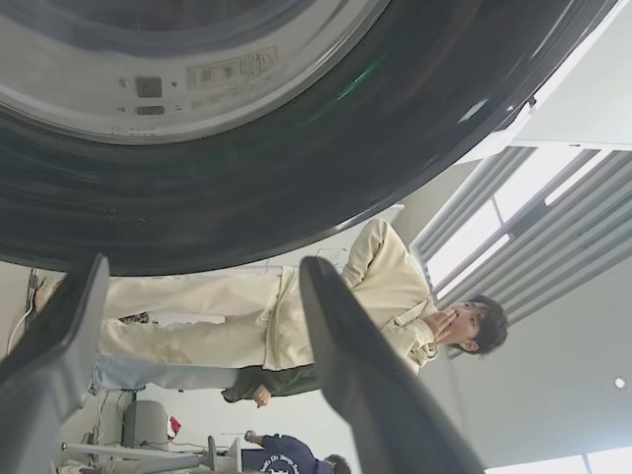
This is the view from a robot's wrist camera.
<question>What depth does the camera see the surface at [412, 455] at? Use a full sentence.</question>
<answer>Along the camera's viewing axis, the surface at [412, 455] is 65 millimeters out.</answer>
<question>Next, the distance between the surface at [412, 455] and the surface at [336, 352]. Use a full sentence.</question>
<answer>The Euclidean distance from the surface at [412, 455] to the surface at [336, 352] measures 22 millimeters.</answer>
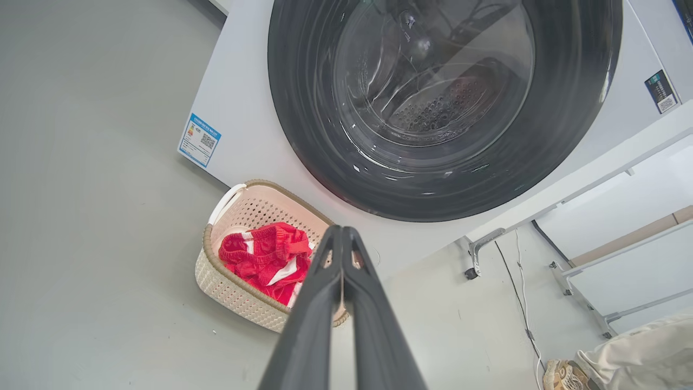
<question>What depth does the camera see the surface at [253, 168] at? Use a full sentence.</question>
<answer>Along the camera's viewing axis, the surface at [253, 168] is 545 millimeters out.</answer>
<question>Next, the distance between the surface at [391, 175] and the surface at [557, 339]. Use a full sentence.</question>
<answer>The Euclidean distance from the surface at [391, 175] to the surface at [557, 339] measures 1795 millimeters.</answer>
